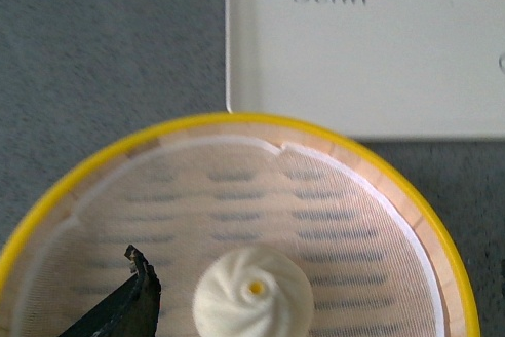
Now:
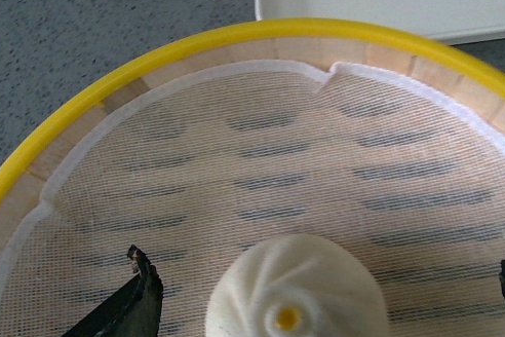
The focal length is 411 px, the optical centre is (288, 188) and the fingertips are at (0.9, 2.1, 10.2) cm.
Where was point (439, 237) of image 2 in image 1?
[345, 258]
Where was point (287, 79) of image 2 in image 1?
[252, 150]
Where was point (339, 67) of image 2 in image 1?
[287, 146]
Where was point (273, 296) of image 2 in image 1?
[247, 275]
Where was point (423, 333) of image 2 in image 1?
[334, 316]
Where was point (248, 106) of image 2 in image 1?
[223, 165]
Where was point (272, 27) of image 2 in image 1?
[249, 116]
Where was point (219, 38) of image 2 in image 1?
[214, 119]
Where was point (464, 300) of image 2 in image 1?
[359, 297]
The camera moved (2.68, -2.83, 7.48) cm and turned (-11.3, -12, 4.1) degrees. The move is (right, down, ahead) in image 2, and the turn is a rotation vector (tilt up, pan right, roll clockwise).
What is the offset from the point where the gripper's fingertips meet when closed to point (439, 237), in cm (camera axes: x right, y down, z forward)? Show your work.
In image 1: (345, 258)
Lens distortion: small
With the camera's turn undone = (345, 258) rotated by (11.3, 12, -4.1) degrees = (438, 170)
Shift in y = 170 - 237 = -67 px
Pixels from centre = 170 - 188 = -18 px
Depth = (focal length * move down - pixels from centre * move ahead) / shift = (411 * (-2.83) - (-18) * 7.48) / (-67) = (-1163.13 - (-134.64)) / (-67) = -1028.49 / (-67) = 15.4 cm
Right of the camera = (x - centre x) * depth / focal length = (439 - 288) * 15.4 / 411 = 5.7 cm
Down from the camera = (y - centre y) * depth / focal length = (237 - 188) * 15.4 / 411 = 1.8 cm
Offset = (right, down, depth) - fingertips = (5.7, 1.8, 15.4) - (0.9, 2.1, 10.2) = (4.8, -0.3, 5.2) cm
Would the fingertips close on that exact spot? no
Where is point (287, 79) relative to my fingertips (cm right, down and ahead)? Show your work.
In image 1: (252, 150)
Lens distortion: small
With the camera's turn undone = (252, 150) rotated by (11.3, 12, -4.1) degrees = (333, 65)
Shift in x = 333 - 287 = 46 px
Pixels from centre = 333 - 288 = 45 px
Depth = (focal length * move right - pixels from centre * move ahead) / shift = (411 * 2.68 - 45 * 7.48) / 46 = (1101.48 - 336.6) / 46 = 764.88 / 46 = 16.6 cm
Right of the camera = (x - centre x) * depth / focal length = (287 - 288) * 16.6 / 411 = 0.0 cm
Down from the camera = (y - centre y) * depth / focal length = (79 - 188) * 16.6 / 411 = -4.4 cm
Offset = (right, down, depth) - fingertips = (0.0, -4.4, 16.6) - (0.9, 2.1, 10.2) = (-0.9, -6.5, 6.4) cm
Would the fingertips close on that exact spot? no
